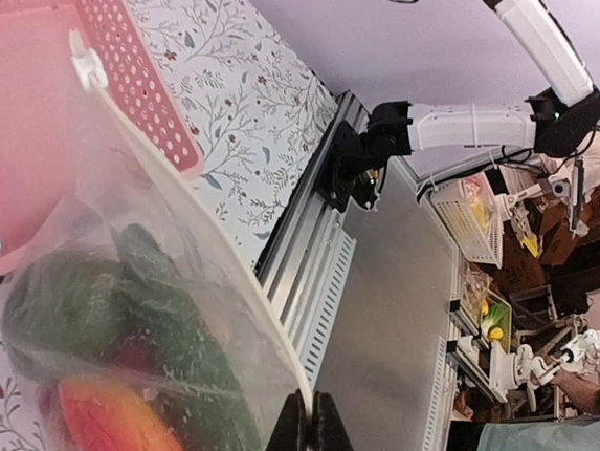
Which one is more in the foreground, the point at (488, 368) or the point at (550, 21)?
[A] the point at (488, 368)
[B] the point at (550, 21)
Answer: B
The point at (580, 243) farther than the point at (397, 117) by?
[A] 6603 millimeters
[B] 3178 millimeters
[C] 13721 millimeters
Answer: B
What distance is the point at (435, 345) from the camera at?
[A] 695 millimeters
[B] 1008 millimeters
Answer: A
quick q: the point at (329, 150) under 1000 millimeters from the cam?
[A] No
[B] Yes
Answer: B
Roughly how far is the point at (550, 21) from the point at (435, 345) in the actual scene?
[A] 290 millimeters
[B] 634 millimeters
Answer: B
